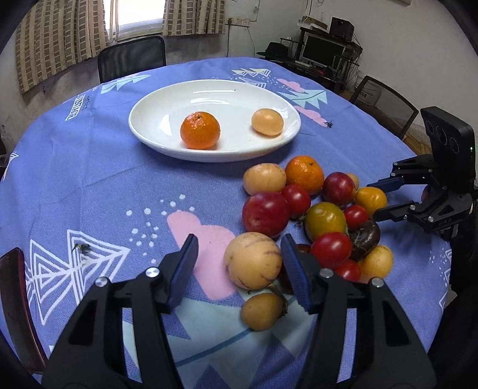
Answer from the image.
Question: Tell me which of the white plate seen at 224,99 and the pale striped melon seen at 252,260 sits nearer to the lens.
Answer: Closer: the pale striped melon

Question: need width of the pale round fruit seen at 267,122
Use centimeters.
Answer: Approximately 4.6 cm.

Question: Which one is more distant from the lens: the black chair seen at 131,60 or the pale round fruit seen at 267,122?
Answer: I'd go with the black chair.

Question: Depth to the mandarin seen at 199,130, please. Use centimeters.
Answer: That's 18.7 cm.

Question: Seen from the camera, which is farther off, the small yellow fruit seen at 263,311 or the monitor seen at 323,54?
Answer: The monitor is the farther one.

